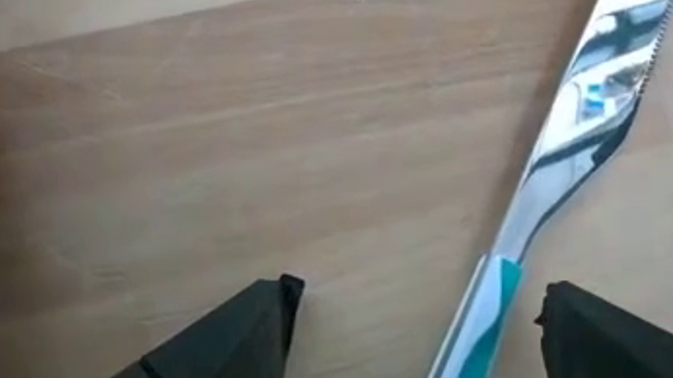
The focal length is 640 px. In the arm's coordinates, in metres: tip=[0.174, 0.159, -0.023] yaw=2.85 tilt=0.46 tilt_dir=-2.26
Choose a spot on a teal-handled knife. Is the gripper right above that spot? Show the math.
Teal-handled knife: pixel (528, 230)
Going straight down, the gripper lands at: (428, 314)
Gap right in the picture: about 0.014 m
Gap up in the picture: about 0.014 m
Picture right, in the arm's axes = (cos(yaw), sin(yaw)) = (cos(2.85), sin(2.85)) = (-0.958, 0.287)
Picture up, in the arm's axes = (-sin(yaw), cos(yaw)) = (-0.287, -0.958)
Move = gap right * picture right + gap up * picture up = 0.014 * (-0.958, 0.287) + 0.014 * (-0.287, -0.958) = (-0.017, -0.009) m
Target = tip + move = (0.174, 0.159) + (-0.017, -0.009) = (0.157, 0.150) m
Distance to move = sqrt((-0.017)^2 + (-0.009)^2) = 0.019 m
Lined up (within 0.02 m)? 0.019 < 0.02, so yes
